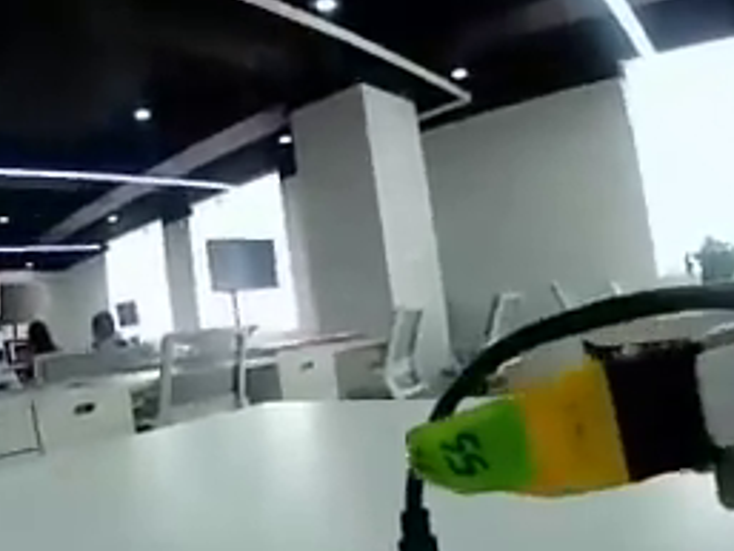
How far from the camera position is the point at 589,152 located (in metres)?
4.730

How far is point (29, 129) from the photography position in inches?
170.10

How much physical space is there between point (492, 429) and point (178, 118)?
5.232 m

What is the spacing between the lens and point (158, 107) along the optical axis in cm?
458.9

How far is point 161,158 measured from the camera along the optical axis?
18.553 feet

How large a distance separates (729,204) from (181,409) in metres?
3.982

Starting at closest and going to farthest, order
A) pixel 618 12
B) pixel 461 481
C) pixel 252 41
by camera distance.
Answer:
pixel 461 481 < pixel 618 12 < pixel 252 41

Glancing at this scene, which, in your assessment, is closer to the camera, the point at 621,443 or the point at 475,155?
the point at 621,443

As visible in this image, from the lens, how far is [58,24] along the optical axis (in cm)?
307.6

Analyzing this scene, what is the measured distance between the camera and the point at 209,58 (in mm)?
3984

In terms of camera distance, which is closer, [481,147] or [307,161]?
[307,161]

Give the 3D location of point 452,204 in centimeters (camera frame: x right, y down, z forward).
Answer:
(80.1, -67.2, 559.4)

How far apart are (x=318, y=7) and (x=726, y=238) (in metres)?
3.304

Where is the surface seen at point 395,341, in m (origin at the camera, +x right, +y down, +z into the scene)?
(0.164, 0.373, 3.416)

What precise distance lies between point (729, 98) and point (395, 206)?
2745 mm

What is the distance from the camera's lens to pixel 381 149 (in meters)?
4.416

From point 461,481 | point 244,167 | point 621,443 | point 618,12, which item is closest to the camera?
point 621,443

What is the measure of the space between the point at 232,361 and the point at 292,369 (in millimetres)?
392

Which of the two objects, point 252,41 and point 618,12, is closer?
point 618,12

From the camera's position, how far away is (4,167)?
15.225 feet

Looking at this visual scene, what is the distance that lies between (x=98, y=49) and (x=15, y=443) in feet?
9.114

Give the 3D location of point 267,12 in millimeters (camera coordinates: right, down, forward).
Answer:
(-623, -1675, 3538)

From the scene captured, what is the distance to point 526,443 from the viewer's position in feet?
0.414
